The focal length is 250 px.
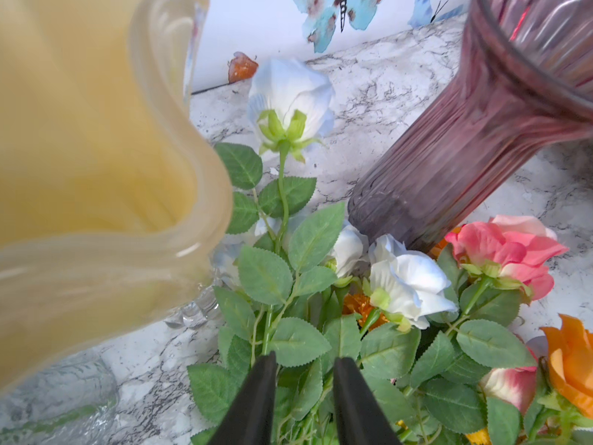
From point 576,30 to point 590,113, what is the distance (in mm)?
51

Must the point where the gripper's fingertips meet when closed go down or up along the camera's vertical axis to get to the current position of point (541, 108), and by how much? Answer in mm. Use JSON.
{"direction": "up", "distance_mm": 99}

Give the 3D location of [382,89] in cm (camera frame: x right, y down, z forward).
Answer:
(13.4, -19.2, 38.5)

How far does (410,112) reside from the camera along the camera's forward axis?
1.221 ft

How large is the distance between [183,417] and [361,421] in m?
0.230

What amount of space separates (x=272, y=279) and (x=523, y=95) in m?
0.162

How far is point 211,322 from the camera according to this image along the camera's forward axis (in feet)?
0.821

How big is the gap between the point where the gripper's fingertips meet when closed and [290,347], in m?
0.098

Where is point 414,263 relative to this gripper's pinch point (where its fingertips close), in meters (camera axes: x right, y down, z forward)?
(0.081, -0.025, 0.080)

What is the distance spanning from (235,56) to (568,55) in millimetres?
339

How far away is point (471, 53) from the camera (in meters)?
0.121

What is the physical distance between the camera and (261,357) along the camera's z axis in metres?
0.094

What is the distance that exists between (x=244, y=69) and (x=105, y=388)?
0.382 metres

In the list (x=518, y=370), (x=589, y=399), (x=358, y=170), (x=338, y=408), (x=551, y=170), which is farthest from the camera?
(x=551, y=170)

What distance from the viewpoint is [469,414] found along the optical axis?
18.6 cm

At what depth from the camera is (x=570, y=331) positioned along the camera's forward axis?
0.185 meters

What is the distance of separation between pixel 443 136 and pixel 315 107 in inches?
3.47

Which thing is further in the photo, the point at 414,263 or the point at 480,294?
the point at 480,294

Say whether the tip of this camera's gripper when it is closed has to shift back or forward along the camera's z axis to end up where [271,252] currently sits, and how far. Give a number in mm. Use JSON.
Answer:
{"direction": "forward", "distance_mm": 84}

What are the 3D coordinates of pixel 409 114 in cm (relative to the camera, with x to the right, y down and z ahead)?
(17.0, -15.2, 37.1)

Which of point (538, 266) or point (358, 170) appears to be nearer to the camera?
point (538, 266)

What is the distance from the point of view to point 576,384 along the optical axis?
16.9 cm

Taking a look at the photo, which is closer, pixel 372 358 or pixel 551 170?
pixel 372 358

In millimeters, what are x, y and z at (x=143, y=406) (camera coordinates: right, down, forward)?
(-136, 153, 222)

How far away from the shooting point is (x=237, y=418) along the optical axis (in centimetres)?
6.4

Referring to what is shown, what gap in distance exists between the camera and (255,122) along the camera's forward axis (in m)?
0.191

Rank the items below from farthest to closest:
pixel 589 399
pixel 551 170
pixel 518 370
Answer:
pixel 551 170 → pixel 518 370 → pixel 589 399
